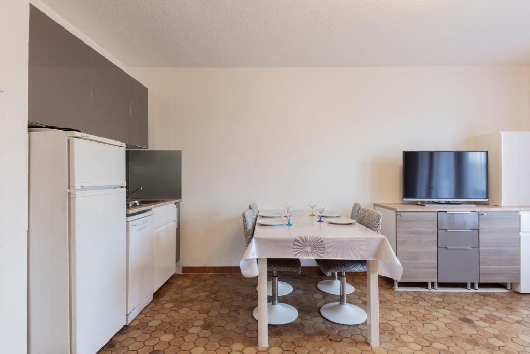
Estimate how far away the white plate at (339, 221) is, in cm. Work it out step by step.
Edge pixels: (326, 221), (356, 221)
Physical size ≈ 26.2 cm
Apparent size = 356 − 326 = 30 px
Focal length ≈ 240 px
Distance from the camera = focal length × physical size / apparent size = 240 × 26.2 / 30 = 209.6 cm
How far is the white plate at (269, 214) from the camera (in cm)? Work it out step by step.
Edge pixels: (258, 213), (282, 216)
Physical size ≈ 25.9 cm
Apparent size = √((282 − 258)² + (216 − 213)²) = 24 px
Distance from the camera = focal length × physical size / apparent size = 240 × 25.9 / 24 = 259.0 cm
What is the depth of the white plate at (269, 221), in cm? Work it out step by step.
Edge pixels: (256, 221), (286, 222)
Physical size ≈ 26.3 cm
Apparent size = √((286 − 256)² + (222 − 221)²) = 30 px
Distance from the camera = focal length × physical size / apparent size = 240 × 26.3 / 30 = 210.4 cm
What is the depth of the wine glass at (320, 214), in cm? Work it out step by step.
Edge pixels: (320, 206), (321, 222)
Physical size ≈ 15.4 cm
Apparent size = √((321 − 320)² + (222 − 206)²) = 16 px
Distance from the camera = focal length × physical size / apparent size = 240 × 15.4 / 16 = 231.0 cm
